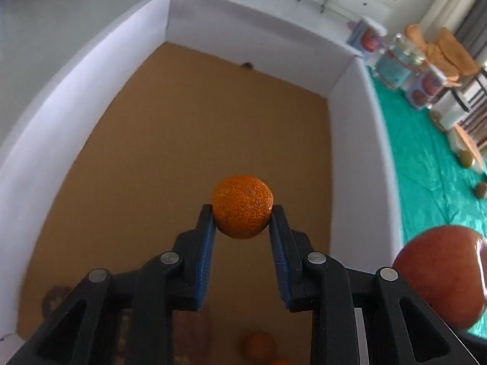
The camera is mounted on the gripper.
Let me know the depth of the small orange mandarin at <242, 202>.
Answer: about 114mm
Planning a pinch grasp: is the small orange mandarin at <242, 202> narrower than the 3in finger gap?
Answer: yes
